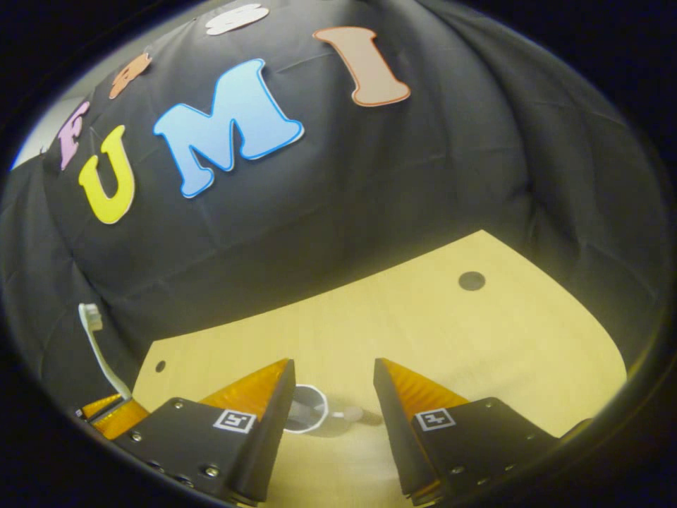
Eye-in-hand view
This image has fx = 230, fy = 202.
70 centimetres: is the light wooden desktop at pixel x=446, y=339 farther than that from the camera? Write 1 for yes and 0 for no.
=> 0
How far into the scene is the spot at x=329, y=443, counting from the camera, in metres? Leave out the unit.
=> 0.203
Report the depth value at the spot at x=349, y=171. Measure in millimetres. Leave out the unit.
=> 487
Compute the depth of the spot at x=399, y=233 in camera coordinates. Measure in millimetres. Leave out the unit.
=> 561
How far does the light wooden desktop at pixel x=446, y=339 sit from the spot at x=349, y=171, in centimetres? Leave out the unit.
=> 41.9
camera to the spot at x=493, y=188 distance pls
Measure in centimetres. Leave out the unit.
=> 50.6
